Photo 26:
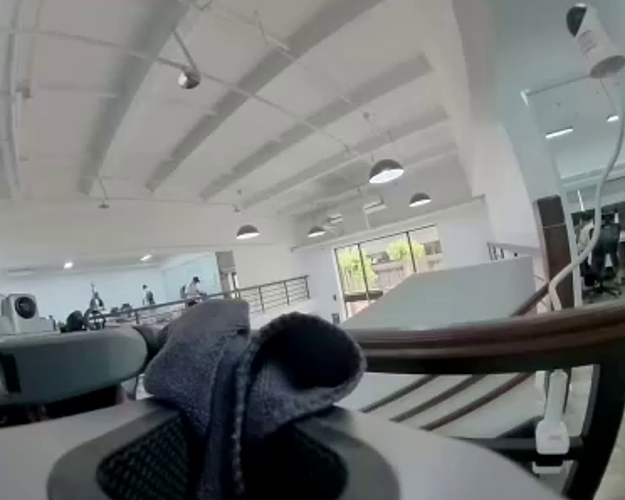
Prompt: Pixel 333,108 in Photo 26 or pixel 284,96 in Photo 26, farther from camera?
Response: pixel 333,108 in Photo 26

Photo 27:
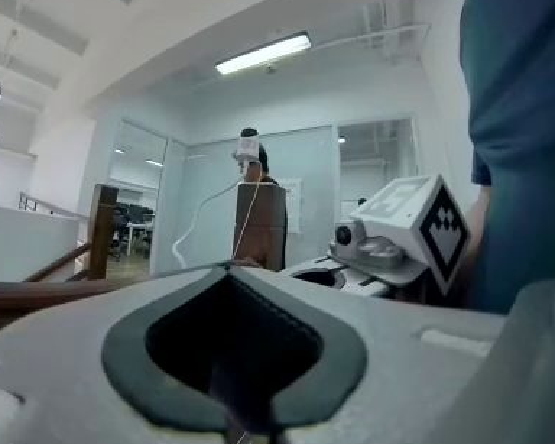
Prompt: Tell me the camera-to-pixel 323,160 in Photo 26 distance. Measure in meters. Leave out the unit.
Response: 5.59

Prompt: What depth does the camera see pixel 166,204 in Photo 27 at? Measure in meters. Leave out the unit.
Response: 3.15

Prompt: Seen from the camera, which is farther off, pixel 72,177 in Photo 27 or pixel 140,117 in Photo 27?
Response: pixel 140,117 in Photo 27

